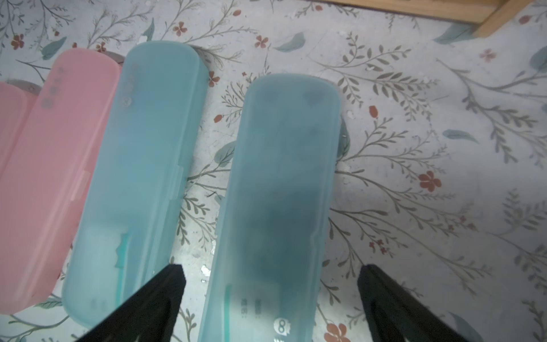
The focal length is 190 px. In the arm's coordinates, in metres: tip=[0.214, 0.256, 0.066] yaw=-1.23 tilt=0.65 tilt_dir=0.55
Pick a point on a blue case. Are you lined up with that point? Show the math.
Blue case: at (130, 216)
Going straight down, the gripper lands at: (281, 256)
Gap right in the picture: about -0.118 m
Gap up in the picture: about 0.024 m
Picture right, in the arm's axes = (cos(yaw), sin(yaw)) = (cos(-1.23), sin(-1.23)) = (0.334, -0.942)
Picture up, in the arm's axes = (-sin(yaw), cos(yaw)) = (0.942, 0.334)
Move = gap right * picture right + gap up * picture up = -0.118 * (0.334, -0.942) + 0.024 * (0.942, 0.334) = (-0.017, 0.119) m
New position = tip + move = (0.214, 0.256) + (-0.017, 0.119) = (0.197, 0.375) m
Distance to move = sqrt((-0.017)^2 + 0.119^2) = 0.120 m
Lined up (within 0.02 m)? 0.120 >= 0.02, so no
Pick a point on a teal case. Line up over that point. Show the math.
Teal case: at (261, 301)
Going straight down, the gripper lands at: (281, 256)
Gap right in the picture: about -0.014 m
Gap up in the picture: about -0.027 m
Picture right, in the arm's axes = (cos(yaw), sin(yaw)) = (cos(-1.23), sin(-1.23)) = (0.334, -0.942)
Picture up, in the arm's axes = (-sin(yaw), cos(yaw)) = (0.942, 0.334)
Move = gap right * picture right + gap up * picture up = -0.014 * (0.334, -0.942) + (-0.027) * (0.942, 0.334) = (-0.030, 0.004) m
New position = tip + move = (0.214, 0.256) + (-0.030, 0.004) = (0.184, 0.260) m
Distance to move = sqrt((-0.030)^2 + 0.004^2) = 0.030 m
Lined up before moving (within 0.02 m)? 0.030 >= 0.02, so no
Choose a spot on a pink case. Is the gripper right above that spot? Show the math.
Pink case: at (50, 165)
Going straight down, the gripper lands at: (281, 256)
Gap right in the picture: about -0.202 m
Gap up in the picture: about 0.063 m
Picture right, in the arm's axes = (cos(yaw), sin(yaw)) = (cos(-1.23), sin(-1.23)) = (0.334, -0.942)
Picture up, in the arm's axes = (-sin(yaw), cos(yaw)) = (0.942, 0.334)
Move = gap right * picture right + gap up * picture up = -0.202 * (0.334, -0.942) + 0.063 * (0.942, 0.334) = (-0.008, 0.211) m
New position = tip + move = (0.214, 0.256) + (-0.008, 0.211) = (0.206, 0.467) m
Distance to move = sqrt((-0.008)^2 + 0.211^2) = 0.211 m
Lined up (within 0.02 m)? 0.211 >= 0.02, so no
